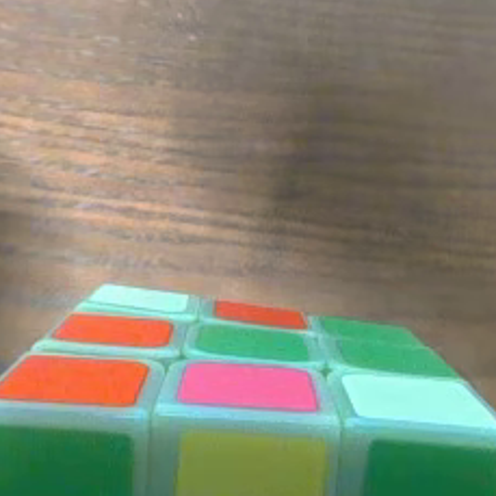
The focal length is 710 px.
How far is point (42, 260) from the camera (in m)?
0.248
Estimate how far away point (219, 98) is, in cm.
26.3
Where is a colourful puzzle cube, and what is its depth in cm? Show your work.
Position in the image: (245, 421)
Edge pixels: (152, 471), (334, 479)
Size in pixels = √((334 − 152)² + (479 − 471)²) = 182 px
True size ≈ 1.8 cm
Depth = focal length × true size / size in pixels = 710 × 1.8 / 182 = 7.0 cm
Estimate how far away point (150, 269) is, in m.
0.252
